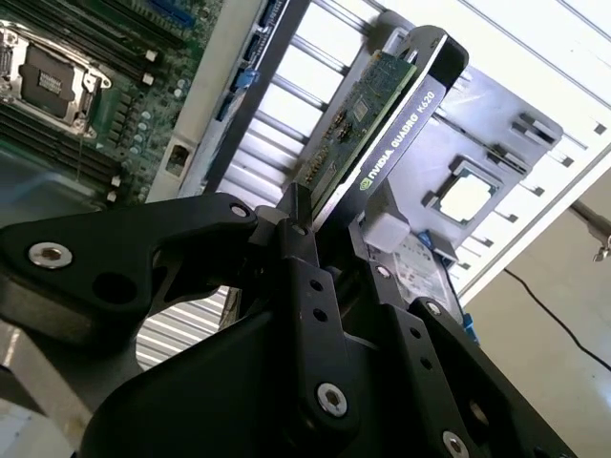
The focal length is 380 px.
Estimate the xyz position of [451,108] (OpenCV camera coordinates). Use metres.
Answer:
(0.142, -0.117, 0.365)

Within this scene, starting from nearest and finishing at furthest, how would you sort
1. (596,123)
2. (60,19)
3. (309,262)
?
1. (309,262)
2. (60,19)
3. (596,123)

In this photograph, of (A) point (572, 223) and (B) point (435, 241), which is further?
(A) point (572, 223)

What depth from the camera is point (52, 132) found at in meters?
0.377

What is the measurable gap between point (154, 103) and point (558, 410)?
2362 millimetres

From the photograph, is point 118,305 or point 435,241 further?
point 435,241

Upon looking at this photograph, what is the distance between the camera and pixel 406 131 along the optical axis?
4.87 inches

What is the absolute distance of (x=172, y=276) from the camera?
0.093 metres

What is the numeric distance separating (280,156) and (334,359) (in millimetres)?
350

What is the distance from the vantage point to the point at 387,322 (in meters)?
0.094

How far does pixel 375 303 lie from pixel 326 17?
313 millimetres

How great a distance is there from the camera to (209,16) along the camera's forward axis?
320mm

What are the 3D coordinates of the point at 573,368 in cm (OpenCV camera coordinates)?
(126.2, 66.0, 175.4)

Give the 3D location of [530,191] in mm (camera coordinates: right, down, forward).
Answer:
(249, -41, 413)

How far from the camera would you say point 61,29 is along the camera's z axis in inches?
12.88

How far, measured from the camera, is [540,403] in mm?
1878

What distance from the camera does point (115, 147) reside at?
380 millimetres

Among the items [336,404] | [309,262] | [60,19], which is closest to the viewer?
[336,404]

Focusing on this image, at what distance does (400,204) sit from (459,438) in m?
0.368

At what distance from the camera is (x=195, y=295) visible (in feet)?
0.331

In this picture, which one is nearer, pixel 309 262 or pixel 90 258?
pixel 90 258

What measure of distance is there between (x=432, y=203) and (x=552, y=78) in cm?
16.0

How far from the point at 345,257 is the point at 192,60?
285 millimetres
